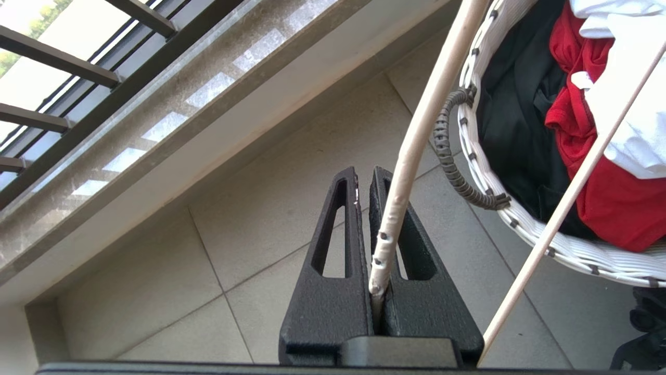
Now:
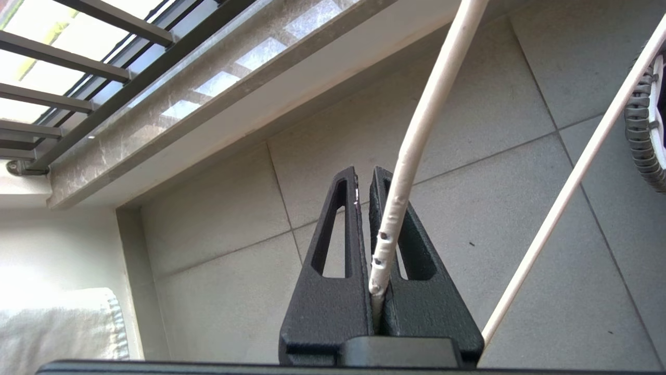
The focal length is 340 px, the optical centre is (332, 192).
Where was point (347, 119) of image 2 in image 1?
[262, 176]
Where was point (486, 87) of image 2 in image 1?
[378, 133]
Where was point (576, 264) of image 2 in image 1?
[482, 277]
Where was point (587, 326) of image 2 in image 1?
[503, 333]
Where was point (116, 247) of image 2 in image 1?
[26, 349]
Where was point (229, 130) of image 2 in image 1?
[144, 203]
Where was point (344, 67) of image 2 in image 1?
[248, 131]
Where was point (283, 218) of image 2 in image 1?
[214, 282]
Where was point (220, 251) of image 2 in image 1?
[152, 330]
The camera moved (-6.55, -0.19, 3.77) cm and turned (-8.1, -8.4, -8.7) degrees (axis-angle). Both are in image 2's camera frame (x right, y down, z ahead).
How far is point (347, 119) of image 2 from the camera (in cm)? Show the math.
In image 1: (262, 176)
Lens distortion: small
With the camera's turn undone = (262, 176) rotated by (8.1, 8.4, 8.7) degrees = (319, 121)
Parallax in x = 319 − 347 = -28 px
Pixels from centre = 319 − 332 = -13 px
Depth = (focal length × move right − pixels from centre × move ahead) ÷ parallax = (340 × (-6.55) − (-13) × 3.77) ÷ (-28) = (-2227 − (-49.01)) ÷ (-28) = -2177.99 ÷ (-28) = 77.8 cm
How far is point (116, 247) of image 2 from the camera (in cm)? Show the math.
In image 1: (26, 349)
Lens distortion: small
With the camera's turn undone = (26, 349) rotated by (8.1, 8.4, 8.7) degrees = (103, 244)
Parallax in x = 103 − 116 = -13 px
Pixels from centre = 103 − 332 = -229 px
Depth = (focal length × move right − pixels from centre × move ahead) ÷ parallax = (340 × (-6.55) − (-229) × 3.77) ÷ (-13) = (-2227 − (-863.33)) ÷ (-13) = -1363.67 ÷ (-13) = 104.9 cm
